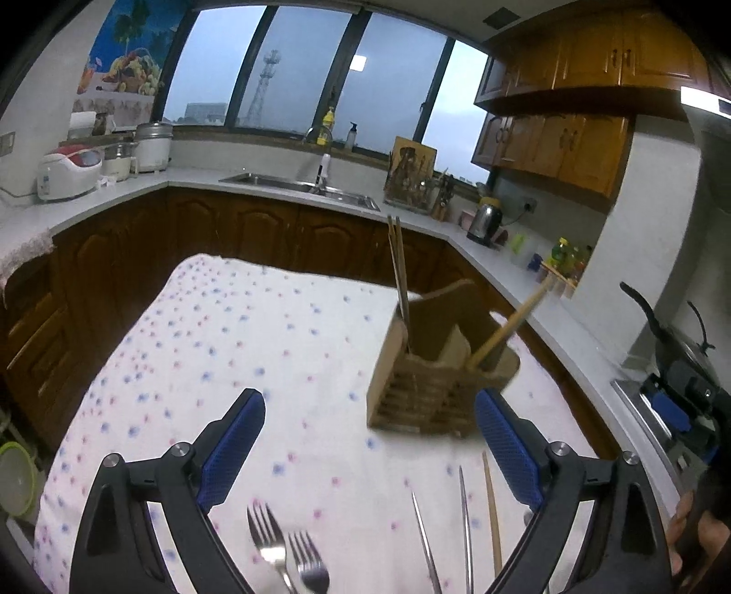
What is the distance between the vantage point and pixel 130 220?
891mm

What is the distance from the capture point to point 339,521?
22.8 centimetres

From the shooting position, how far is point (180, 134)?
4.677 feet

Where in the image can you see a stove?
[638,405]

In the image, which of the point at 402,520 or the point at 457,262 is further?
the point at 457,262

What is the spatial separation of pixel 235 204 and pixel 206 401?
3.997 ft

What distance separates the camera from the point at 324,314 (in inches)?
20.63

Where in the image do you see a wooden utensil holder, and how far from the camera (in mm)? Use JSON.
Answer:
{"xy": [434, 393], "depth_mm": 319}

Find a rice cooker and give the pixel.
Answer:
[69,176]

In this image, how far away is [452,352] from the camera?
12.87 inches

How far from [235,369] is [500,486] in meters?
0.39

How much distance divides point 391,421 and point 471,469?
0.13 m

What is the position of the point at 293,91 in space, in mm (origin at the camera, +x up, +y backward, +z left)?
(1562, -1498, 507)

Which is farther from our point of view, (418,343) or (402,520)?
(418,343)

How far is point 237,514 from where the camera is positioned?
0.655ft

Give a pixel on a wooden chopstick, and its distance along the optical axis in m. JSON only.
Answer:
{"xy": [491, 512], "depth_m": 0.261}

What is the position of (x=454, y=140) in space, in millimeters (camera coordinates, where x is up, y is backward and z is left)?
(1296, -1767, -664)

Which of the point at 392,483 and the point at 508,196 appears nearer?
the point at 392,483

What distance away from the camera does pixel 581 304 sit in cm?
90.9

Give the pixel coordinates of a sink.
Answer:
(297, 185)

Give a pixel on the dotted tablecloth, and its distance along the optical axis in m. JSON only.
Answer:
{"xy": [219, 347], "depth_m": 0.376}

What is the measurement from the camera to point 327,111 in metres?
1.59

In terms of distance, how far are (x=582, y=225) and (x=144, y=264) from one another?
227.4 centimetres
